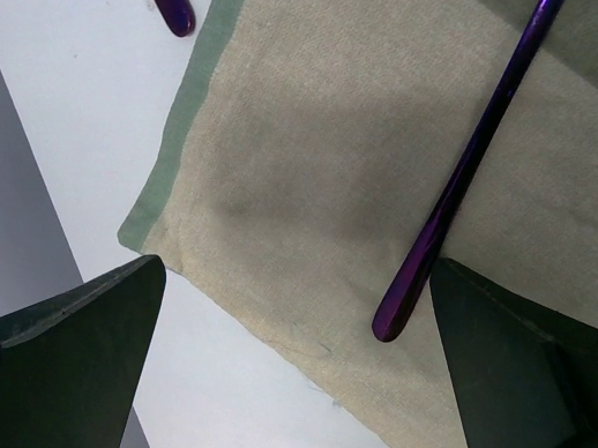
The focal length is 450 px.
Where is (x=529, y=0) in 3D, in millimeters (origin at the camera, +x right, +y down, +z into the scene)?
(54, -53, 102)

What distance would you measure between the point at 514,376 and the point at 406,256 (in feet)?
0.213

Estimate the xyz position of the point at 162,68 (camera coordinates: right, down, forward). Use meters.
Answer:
(-0.050, -0.056, 0.164)

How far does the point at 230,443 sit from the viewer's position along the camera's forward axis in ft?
0.866

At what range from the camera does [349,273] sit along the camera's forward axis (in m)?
0.163

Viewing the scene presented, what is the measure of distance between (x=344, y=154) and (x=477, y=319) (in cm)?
6.4

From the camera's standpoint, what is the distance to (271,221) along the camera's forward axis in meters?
0.169

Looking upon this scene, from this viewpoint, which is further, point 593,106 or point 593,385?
point 593,106

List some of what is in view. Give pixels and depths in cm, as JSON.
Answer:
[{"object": "purple utensil handle", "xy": [480, 149], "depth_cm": 12.2}]

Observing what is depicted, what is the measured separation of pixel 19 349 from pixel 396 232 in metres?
0.106

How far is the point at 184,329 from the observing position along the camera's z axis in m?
0.232

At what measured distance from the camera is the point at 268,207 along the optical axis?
0.167 m

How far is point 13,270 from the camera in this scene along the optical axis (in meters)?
0.263

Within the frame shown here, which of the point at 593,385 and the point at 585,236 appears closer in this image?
the point at 593,385

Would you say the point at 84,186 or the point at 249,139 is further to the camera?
the point at 84,186

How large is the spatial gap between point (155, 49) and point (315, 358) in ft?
0.448

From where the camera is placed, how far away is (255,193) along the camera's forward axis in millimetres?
166

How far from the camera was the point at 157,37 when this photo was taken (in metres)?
0.159
